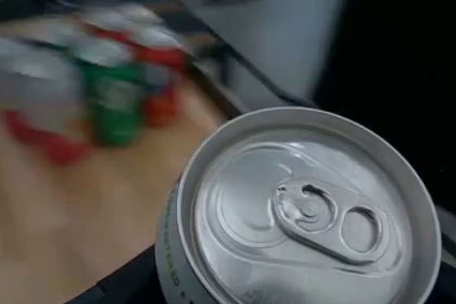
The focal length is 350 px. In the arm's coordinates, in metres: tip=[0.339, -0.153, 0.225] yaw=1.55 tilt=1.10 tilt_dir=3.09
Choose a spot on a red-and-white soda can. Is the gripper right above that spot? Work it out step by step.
Red-and-white soda can: at (305, 230)
Going straight down, the gripper lands at: (272, 254)
Error right in the image: about 0.000 m
Error up in the image: about -0.018 m (measured in the arm's xy plane; from this camera angle, the point appears above the landing spot)
Image right, in the arm's axes = (cos(yaw), sin(yaw)) = (cos(1.55), sin(1.55)) = (0.021, 1.000)
Image up, in the arm's axes = (-sin(yaw), cos(yaw)) = (-1.000, 0.021)
Move = error right * image right + error up * image up = 0.000 * (0.021, 1.000) + (-0.018) * (-1.000, 0.021) = (0.018, 0.000) m
Goal = tip + move = (0.339, -0.153) + (0.018, 0.000) = (0.357, -0.153) m
Distance to move = sqrt(0.018^2 + 0.000^2) = 0.018 m
Lined up (within 0.02 m)? 0.018 < 0.02, so yes
